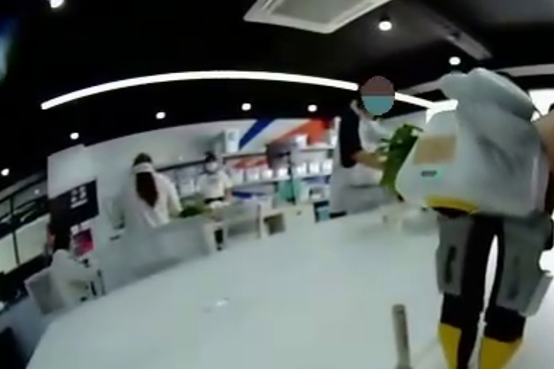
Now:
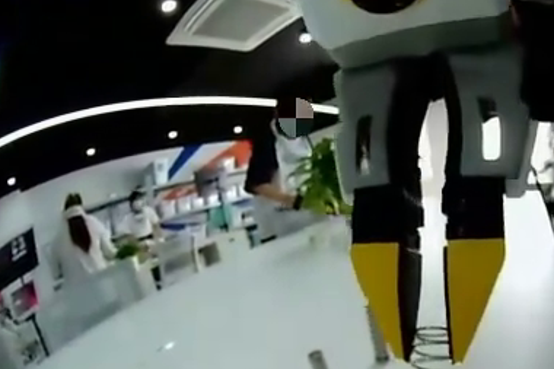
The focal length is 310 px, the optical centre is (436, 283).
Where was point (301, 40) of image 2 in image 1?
[381, 27]
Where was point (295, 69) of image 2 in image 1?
[375, 54]
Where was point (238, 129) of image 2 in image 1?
[312, 107]
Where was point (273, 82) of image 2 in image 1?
[352, 65]
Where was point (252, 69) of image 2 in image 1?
[331, 51]
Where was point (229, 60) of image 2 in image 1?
[308, 41]
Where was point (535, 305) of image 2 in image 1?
out of view
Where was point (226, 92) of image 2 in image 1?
[304, 71]
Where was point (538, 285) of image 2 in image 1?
out of view
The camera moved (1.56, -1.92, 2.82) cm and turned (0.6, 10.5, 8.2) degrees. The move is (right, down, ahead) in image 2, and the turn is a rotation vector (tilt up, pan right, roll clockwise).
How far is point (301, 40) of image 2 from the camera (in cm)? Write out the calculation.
Match in image 1: (381, 27)
Lens distortion: too large to triangulate
Depth by eye: about 233.6 cm
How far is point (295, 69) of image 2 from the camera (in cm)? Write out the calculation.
Match in image 1: (375, 54)
Lens distortion: too large to triangulate
Depth by eye: about 290.9 cm
